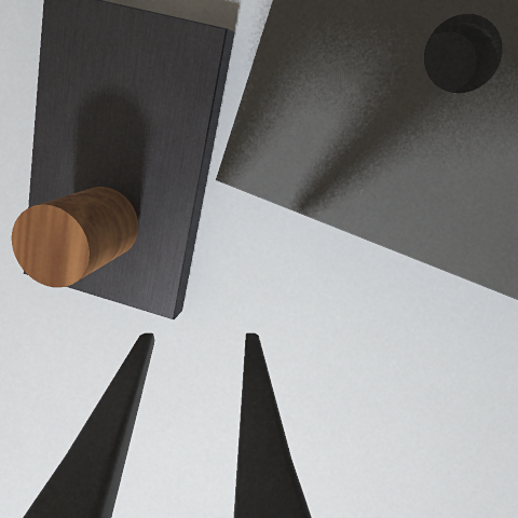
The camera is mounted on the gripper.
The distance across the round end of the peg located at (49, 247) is 2.8 centimeters.
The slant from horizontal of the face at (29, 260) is 0 deg.
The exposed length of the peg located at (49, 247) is 3.7 centimeters.
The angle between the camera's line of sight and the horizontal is 69 deg.
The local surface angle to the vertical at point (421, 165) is 90 deg.
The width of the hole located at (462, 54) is 2.0 centimeters.
